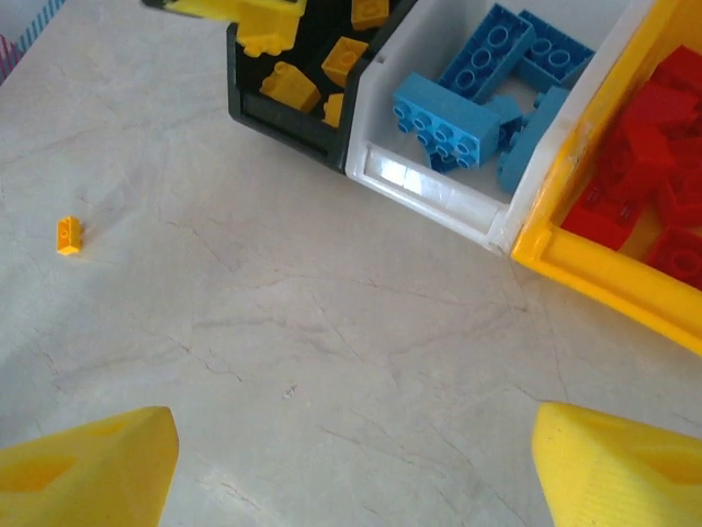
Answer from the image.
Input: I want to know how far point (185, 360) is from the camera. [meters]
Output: About 0.318 meters
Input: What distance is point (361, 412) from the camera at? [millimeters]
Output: About 270 millimeters
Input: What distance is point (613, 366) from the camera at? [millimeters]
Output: About 240 millimeters
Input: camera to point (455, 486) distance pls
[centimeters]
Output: About 24.2 centimeters
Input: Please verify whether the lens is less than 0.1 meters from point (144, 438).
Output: Yes
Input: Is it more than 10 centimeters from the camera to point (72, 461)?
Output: No
